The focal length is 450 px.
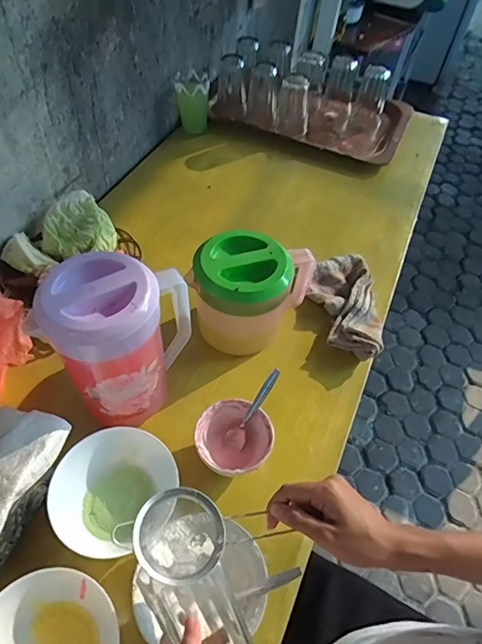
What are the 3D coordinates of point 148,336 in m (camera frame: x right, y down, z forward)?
(-0.107, 0.017, 0.528)

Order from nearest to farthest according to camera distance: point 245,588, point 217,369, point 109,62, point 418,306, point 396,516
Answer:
point 245,588 → point 217,369 → point 109,62 → point 396,516 → point 418,306

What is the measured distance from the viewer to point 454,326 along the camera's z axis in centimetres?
174.0

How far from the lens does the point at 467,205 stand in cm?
224.0

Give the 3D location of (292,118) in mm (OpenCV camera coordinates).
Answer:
(123, -486, 1085)

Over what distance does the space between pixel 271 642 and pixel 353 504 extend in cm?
20.9

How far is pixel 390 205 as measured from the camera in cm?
95.3

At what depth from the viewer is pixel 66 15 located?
68.5 cm

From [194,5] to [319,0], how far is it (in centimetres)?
57.9

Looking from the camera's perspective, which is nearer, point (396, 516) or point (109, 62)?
point (109, 62)

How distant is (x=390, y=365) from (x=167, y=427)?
1.168 meters

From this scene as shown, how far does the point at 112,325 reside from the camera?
0.462 m

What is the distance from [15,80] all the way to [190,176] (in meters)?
0.390

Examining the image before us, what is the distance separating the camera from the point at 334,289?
784 millimetres

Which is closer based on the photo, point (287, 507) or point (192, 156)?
point (287, 507)

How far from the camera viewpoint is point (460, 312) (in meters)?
1.789

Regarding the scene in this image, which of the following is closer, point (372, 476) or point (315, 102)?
point (315, 102)

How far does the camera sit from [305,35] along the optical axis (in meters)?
1.426

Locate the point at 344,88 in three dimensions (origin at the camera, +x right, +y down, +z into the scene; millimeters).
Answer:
(254, -575, 1119)

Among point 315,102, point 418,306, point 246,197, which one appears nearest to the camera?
point 246,197

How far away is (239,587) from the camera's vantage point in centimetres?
49.5

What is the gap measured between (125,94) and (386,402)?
3.938ft

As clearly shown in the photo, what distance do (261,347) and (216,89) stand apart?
0.728 m
